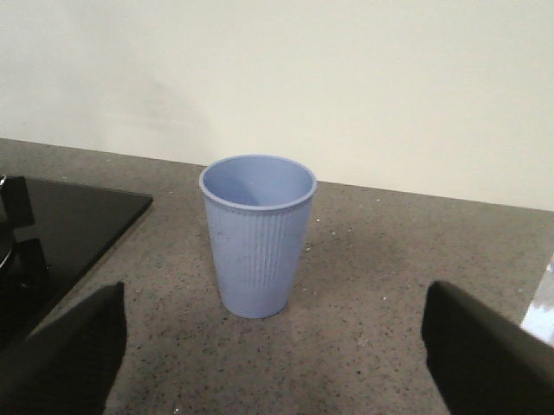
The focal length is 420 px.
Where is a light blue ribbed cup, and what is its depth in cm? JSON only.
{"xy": [258, 194], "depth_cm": 34.1}
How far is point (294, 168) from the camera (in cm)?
32.3
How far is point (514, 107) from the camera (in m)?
0.45
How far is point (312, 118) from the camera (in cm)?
50.7
